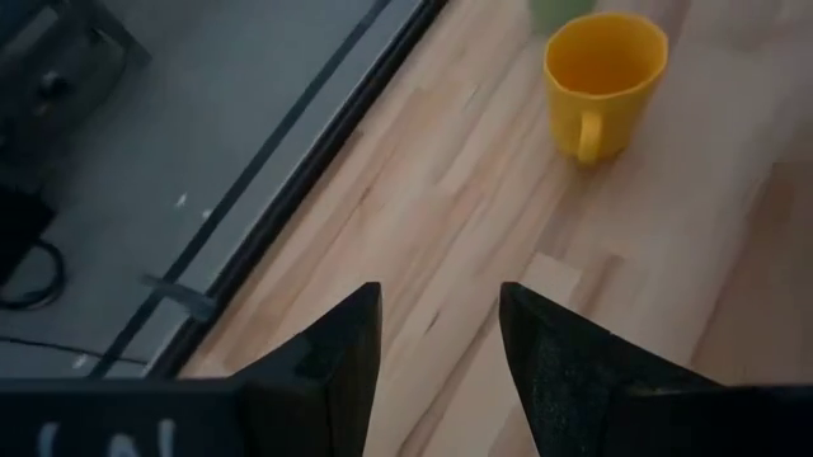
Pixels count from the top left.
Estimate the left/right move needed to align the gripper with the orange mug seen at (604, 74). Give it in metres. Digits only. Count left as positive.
-0.161
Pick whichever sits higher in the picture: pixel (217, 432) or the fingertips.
the fingertips
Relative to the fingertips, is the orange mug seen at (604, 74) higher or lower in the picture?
higher
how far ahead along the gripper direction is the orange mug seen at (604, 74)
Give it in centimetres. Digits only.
29.2
